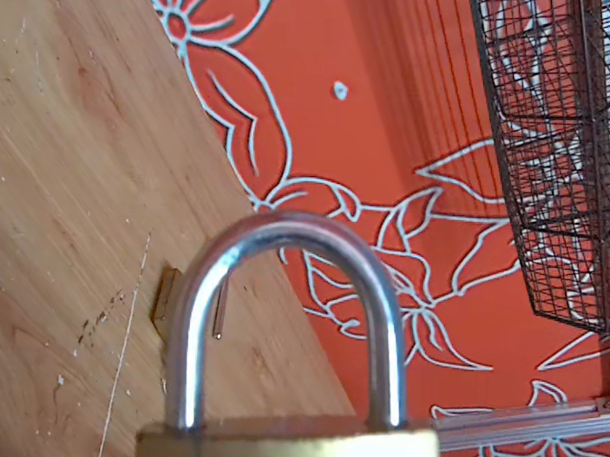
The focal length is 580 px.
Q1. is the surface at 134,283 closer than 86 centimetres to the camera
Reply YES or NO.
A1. YES

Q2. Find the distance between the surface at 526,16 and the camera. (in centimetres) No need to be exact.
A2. About 53 centimetres from the camera.

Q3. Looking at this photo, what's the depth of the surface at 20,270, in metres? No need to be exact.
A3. The camera is 0.31 metres from the surface at 20,270.

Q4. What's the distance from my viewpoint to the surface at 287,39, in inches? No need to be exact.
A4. Roughly 23 inches.

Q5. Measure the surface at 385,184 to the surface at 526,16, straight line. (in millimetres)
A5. Somewhere around 223 millimetres.

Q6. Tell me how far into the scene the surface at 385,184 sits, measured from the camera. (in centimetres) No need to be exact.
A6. Its depth is about 68 centimetres.

